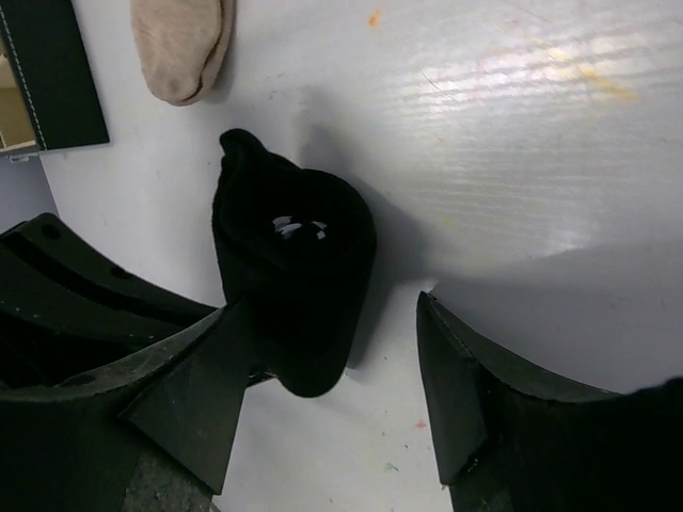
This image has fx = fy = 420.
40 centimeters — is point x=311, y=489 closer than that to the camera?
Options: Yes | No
Yes
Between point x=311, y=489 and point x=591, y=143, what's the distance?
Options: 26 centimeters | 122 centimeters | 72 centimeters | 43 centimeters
26 centimeters
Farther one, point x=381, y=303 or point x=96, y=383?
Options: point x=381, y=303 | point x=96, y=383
point x=381, y=303
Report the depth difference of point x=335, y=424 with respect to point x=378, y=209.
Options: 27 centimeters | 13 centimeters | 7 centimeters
7 centimeters
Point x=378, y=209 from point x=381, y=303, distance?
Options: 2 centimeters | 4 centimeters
4 centimeters
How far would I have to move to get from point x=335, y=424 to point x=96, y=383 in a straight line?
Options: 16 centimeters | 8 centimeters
16 centimeters
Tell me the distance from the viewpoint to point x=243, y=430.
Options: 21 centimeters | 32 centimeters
32 centimeters
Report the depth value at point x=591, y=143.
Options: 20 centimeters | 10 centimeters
10 centimeters
